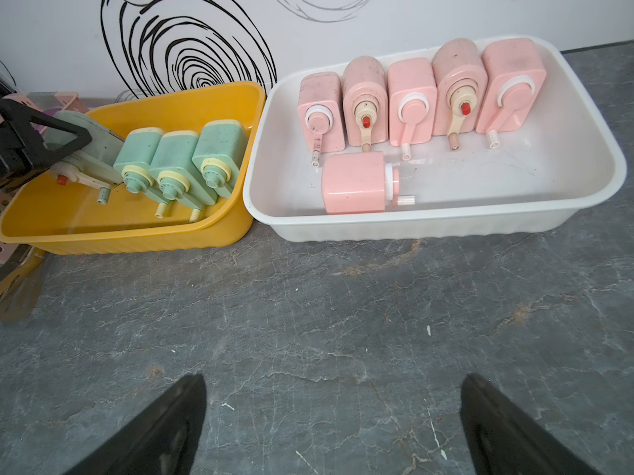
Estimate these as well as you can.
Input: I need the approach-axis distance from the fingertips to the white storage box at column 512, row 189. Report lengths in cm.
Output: around 23.7 centimeters
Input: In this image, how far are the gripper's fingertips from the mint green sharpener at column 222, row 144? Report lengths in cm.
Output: around 30.6 centimeters
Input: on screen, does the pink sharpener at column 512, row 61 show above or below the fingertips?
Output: above
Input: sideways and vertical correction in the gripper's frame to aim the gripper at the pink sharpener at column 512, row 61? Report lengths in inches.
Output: right 7.7 inches and up 4.6 inches
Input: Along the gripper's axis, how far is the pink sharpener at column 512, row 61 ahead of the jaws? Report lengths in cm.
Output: around 27.9 centimeters
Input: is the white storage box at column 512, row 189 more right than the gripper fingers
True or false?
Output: true
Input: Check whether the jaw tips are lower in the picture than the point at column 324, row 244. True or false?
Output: true
